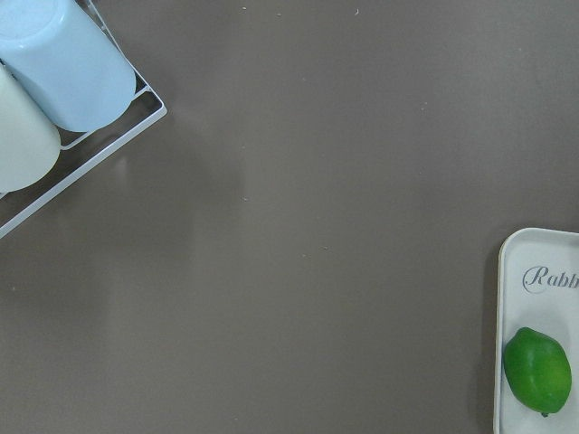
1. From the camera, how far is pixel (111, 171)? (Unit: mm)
400 millimeters
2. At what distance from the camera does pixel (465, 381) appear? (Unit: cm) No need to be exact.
39 centimeters
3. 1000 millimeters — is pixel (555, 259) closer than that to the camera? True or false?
true
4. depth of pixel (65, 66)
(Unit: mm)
266 millimeters
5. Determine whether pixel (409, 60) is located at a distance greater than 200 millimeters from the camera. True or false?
true
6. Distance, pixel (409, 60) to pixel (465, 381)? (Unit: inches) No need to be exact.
13 inches
